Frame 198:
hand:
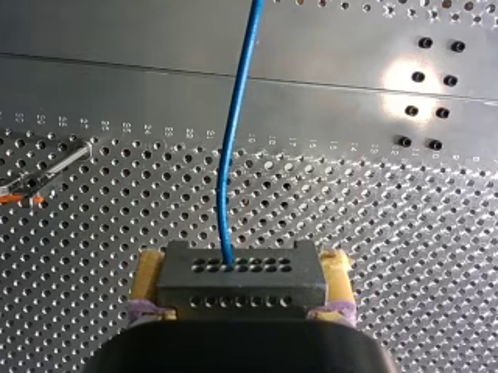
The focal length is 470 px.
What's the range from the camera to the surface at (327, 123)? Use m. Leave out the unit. 0.45
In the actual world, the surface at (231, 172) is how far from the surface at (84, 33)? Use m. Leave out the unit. 0.18
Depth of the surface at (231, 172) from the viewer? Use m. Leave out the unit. 0.46
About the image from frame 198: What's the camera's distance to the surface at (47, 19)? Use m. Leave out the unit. 0.41
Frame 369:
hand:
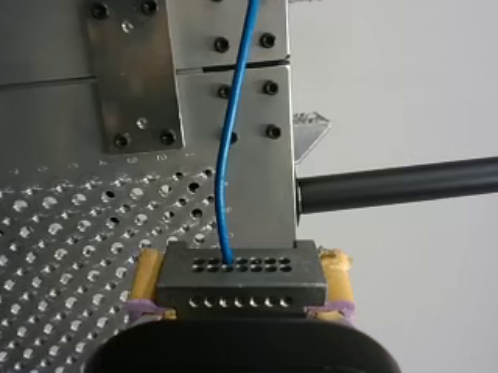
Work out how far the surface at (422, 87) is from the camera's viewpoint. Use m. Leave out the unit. 0.56
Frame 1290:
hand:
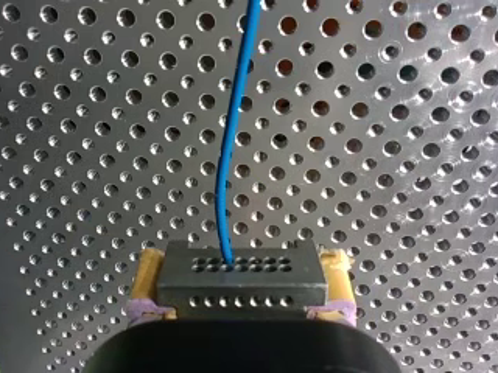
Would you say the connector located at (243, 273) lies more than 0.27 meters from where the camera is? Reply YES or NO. NO
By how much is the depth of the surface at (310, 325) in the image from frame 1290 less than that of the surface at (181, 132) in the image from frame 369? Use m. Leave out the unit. 0.23
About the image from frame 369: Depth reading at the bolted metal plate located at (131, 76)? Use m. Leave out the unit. 0.30
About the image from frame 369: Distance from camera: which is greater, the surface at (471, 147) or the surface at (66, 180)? surface at (471, 147)
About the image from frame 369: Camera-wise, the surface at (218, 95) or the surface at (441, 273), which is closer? surface at (218, 95)
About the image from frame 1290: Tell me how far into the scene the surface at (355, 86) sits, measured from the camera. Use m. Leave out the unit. 0.24
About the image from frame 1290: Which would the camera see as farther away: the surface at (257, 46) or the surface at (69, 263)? surface at (69, 263)
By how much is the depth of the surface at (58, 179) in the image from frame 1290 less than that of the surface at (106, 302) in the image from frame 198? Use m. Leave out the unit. 0.21
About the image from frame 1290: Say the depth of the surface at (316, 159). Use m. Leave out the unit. 0.26
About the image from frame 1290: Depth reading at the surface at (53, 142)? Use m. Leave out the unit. 0.27
